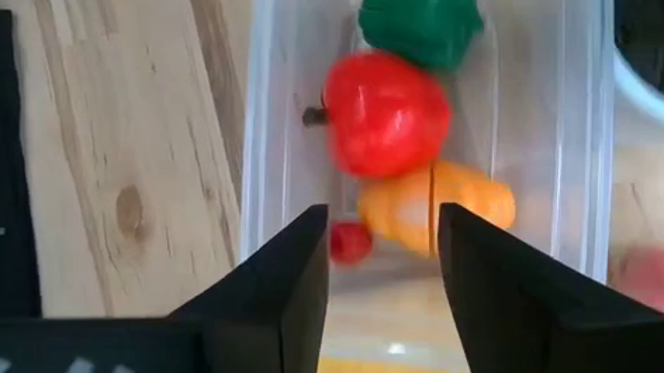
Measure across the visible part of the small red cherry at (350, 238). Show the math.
Physical size ~ 2.1 cm
Edges: (350, 220), (350, 263)
Size in pixels = 263 - 220 = 43 px
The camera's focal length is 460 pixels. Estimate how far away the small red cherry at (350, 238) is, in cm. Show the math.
Depth = focal length * physical size / size in pixels = 460 * 2.1 / 43 = 22.5 cm
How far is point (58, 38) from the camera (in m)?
0.275
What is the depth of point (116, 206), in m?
0.264
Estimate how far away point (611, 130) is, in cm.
14.6
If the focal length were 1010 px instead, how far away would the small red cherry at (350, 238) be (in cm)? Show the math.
Depth = focal length * physical size / size in pixels = 1010 * 2.1 / 43 = 49.3 cm
